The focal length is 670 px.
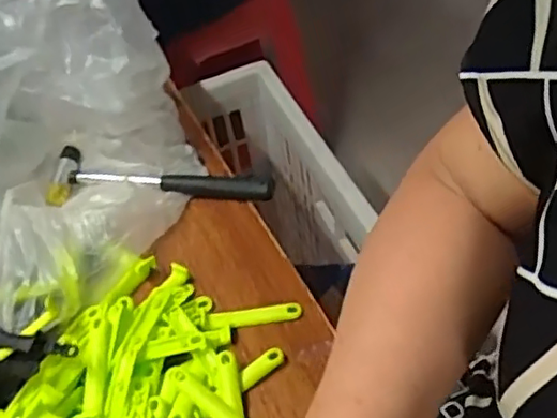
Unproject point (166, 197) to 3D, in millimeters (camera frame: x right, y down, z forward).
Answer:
(-97, -9, 583)

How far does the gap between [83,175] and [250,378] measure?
10.52 inches

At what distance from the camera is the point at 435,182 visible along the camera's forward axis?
1.266ft

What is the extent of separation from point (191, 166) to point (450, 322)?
1.082 ft

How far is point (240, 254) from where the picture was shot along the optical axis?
1.841 feet

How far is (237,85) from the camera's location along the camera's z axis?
106.5cm

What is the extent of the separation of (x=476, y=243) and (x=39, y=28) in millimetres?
400

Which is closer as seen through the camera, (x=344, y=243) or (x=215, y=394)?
(x=215, y=394)

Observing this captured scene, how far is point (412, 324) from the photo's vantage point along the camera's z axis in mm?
342

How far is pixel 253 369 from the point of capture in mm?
473

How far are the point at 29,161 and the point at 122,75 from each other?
137mm

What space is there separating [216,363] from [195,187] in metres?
0.184

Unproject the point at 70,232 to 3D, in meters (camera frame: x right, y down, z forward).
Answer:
(-0.167, 0.019, 0.537)

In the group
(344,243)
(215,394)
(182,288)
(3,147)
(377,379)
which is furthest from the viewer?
(344,243)

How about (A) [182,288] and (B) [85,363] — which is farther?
(A) [182,288]

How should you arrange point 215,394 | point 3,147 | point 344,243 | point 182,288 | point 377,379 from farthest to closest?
point 344,243 → point 3,147 → point 182,288 → point 215,394 → point 377,379

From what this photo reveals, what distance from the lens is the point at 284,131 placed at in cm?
112.7

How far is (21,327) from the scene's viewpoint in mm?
482

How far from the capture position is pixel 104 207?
557mm

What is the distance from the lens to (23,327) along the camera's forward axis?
48.1 centimetres

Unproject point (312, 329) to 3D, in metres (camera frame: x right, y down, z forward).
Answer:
(0.025, 0.091, 0.501)

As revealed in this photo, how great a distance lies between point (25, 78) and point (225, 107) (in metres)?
0.510
